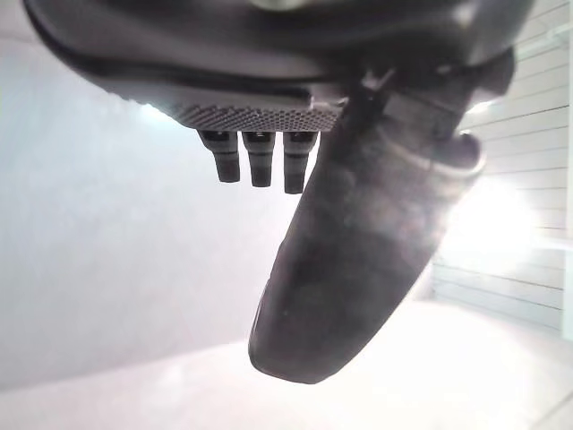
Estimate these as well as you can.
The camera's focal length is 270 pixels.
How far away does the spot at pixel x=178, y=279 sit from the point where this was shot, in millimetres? 1043 mm.
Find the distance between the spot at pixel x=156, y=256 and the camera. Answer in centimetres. 100.7 cm.
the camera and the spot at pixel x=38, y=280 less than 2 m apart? Yes.
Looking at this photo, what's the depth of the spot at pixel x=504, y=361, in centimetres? 100.4 cm.
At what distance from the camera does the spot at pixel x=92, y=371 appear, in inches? 36.6 in.
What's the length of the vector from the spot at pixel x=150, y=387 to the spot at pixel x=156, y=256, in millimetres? 435 mm.
